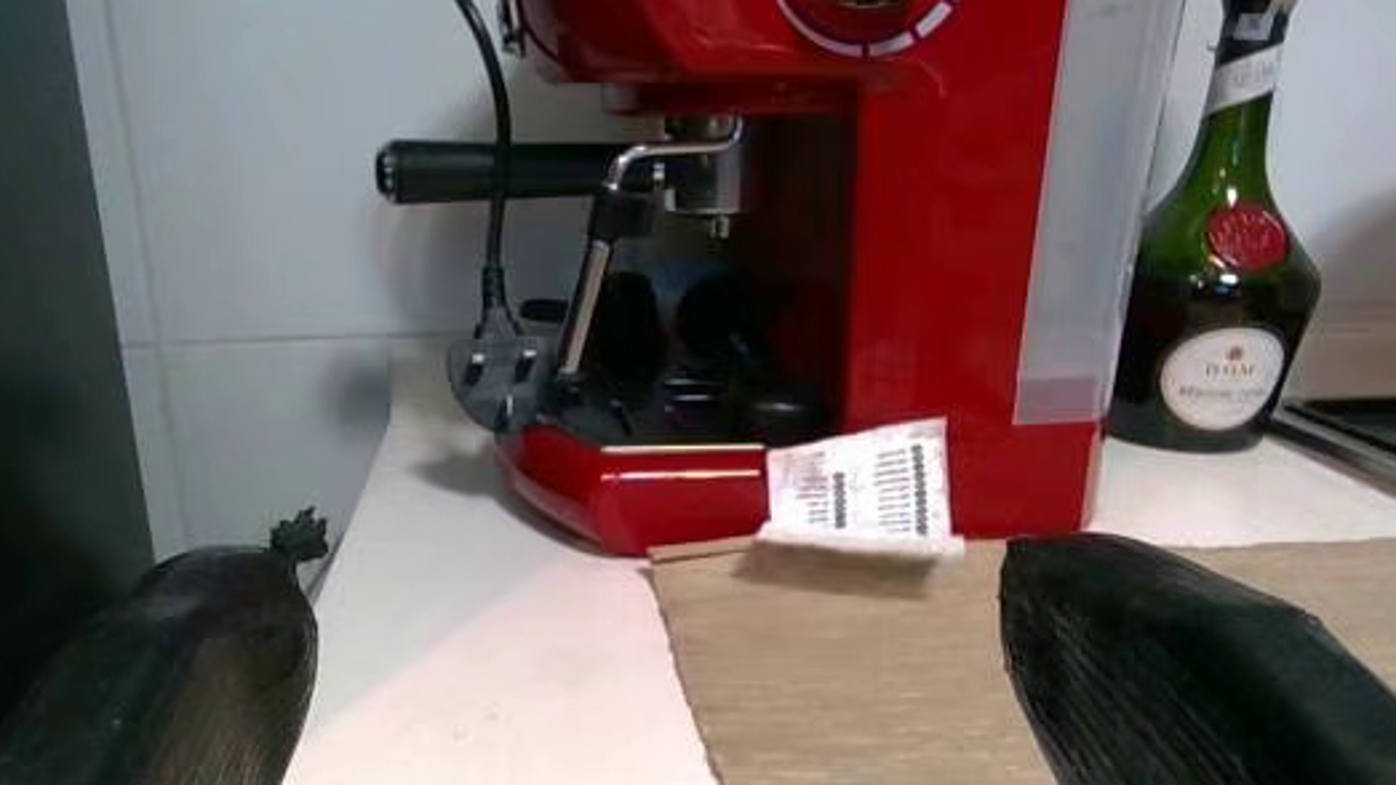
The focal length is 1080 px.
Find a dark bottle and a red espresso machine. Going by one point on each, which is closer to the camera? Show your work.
Dark bottle: pixel (1226, 281), depth: about 52.6 cm
Red espresso machine: pixel (892, 38), depth: about 38.2 cm
Compare the depths: 38.2 < 52.6
Closer: red espresso machine
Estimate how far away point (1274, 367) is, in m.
0.535
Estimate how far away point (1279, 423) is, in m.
0.573
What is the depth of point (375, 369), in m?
0.640
